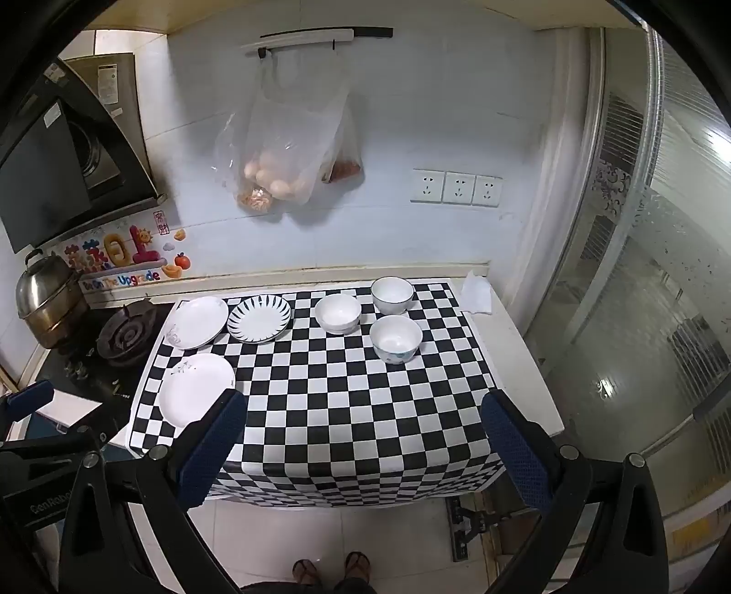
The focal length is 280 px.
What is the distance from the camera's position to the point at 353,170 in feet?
2.001

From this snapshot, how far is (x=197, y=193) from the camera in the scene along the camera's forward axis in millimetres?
624

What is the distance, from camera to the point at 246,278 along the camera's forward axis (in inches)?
32.44

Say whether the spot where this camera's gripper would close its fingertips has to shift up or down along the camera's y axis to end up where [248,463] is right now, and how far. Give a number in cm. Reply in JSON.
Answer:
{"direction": "down", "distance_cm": 25.4}

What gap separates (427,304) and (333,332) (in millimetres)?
283

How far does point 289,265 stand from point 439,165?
1.705ft

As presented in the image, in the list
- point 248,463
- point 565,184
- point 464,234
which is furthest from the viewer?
point 464,234

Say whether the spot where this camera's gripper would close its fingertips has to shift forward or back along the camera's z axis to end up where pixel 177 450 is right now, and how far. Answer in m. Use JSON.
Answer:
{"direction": "back", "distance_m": 0.065}

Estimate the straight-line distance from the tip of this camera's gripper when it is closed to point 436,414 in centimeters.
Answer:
46.4

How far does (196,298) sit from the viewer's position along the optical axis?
2.620 feet

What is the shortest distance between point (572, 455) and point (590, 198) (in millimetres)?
710

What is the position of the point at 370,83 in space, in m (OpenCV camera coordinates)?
(0.014, -0.518, 0.486)

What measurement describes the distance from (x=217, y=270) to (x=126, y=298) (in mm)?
469

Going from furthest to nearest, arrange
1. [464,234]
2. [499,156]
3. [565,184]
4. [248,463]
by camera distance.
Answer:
[464,234] → [499,156] → [565,184] → [248,463]

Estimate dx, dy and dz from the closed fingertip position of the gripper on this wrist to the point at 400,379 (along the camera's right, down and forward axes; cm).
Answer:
(7.8, 11.2, 47.1)

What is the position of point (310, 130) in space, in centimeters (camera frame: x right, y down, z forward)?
(-11.4, -38.0, 49.6)

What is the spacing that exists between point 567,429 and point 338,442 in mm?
616

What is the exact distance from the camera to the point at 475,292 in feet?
2.572

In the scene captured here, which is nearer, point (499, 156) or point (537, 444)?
point (537, 444)

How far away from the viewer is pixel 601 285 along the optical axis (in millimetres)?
490

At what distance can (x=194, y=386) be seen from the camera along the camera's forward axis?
0.553m

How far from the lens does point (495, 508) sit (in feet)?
2.823

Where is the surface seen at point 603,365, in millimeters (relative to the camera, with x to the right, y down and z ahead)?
(571, 131, 482)

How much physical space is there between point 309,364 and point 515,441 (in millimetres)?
581

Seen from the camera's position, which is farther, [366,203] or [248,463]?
[366,203]

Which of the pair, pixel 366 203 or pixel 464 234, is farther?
pixel 464 234

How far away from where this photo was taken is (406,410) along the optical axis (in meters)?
0.543
